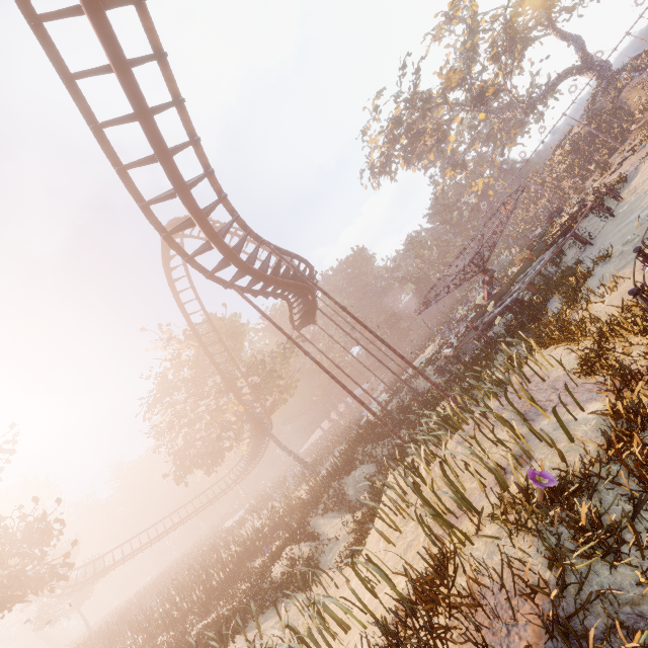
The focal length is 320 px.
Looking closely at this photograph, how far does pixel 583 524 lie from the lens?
12.0 feet

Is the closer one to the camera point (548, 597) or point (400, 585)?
point (548, 597)

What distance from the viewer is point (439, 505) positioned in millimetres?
7176

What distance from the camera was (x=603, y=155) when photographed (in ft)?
108

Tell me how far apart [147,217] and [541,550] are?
1088 cm

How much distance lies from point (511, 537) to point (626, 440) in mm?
2224

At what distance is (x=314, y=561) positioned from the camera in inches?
495

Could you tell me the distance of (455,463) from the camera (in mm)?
7543

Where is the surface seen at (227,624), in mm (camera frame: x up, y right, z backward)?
(-9823, -3164, -10602)

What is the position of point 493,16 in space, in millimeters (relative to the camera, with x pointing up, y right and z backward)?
(30587, 16881, -32250)

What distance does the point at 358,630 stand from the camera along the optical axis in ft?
19.7

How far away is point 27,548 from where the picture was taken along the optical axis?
55.8 ft

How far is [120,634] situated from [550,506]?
1331 inches

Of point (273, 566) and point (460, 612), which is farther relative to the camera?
point (273, 566)

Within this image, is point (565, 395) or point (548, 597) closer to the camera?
point (548, 597)

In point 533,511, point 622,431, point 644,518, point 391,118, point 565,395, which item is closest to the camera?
point 644,518

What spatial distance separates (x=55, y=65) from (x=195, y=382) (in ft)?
77.1

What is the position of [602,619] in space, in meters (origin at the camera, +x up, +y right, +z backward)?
(-2.72, 2.57, -2.98)

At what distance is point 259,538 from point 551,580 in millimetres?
21704

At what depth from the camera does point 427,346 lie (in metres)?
38.4

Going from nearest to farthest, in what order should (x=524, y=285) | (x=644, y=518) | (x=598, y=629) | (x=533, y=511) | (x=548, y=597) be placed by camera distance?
(x=598, y=629) → (x=548, y=597) → (x=644, y=518) → (x=533, y=511) → (x=524, y=285)

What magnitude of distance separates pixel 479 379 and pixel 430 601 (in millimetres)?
10623

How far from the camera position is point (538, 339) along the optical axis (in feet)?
33.2
